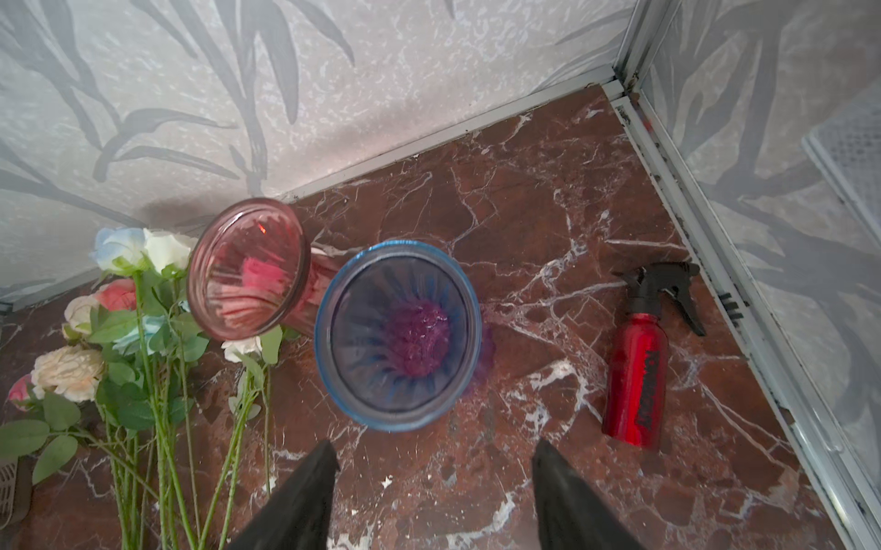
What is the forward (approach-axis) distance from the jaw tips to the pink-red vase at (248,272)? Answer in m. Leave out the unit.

0.164

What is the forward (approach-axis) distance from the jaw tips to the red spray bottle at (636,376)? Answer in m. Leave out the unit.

0.161

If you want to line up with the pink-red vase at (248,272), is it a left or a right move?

left

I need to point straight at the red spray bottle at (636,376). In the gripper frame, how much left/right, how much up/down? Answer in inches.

right: 7.9, down: 4.9

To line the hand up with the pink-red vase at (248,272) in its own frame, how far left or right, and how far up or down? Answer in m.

left: 0.142, down: 0.021

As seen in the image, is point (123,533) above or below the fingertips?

below

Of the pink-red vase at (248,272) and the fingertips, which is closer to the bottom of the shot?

the fingertips

